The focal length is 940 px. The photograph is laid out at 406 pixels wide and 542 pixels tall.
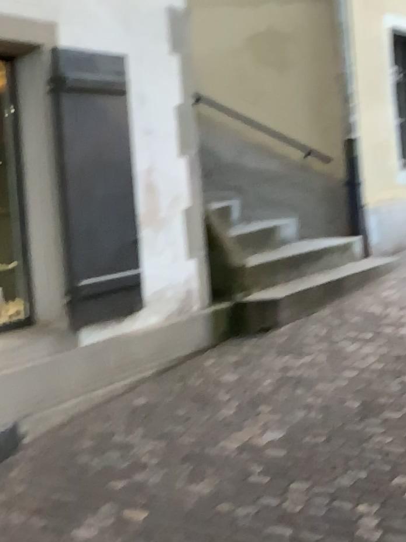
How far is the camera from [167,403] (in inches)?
196

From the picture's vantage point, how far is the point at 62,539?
346 centimetres

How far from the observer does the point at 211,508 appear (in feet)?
12.0

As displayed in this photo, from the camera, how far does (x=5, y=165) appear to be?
476cm

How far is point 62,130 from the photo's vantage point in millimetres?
4801

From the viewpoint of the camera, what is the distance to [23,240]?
4751mm
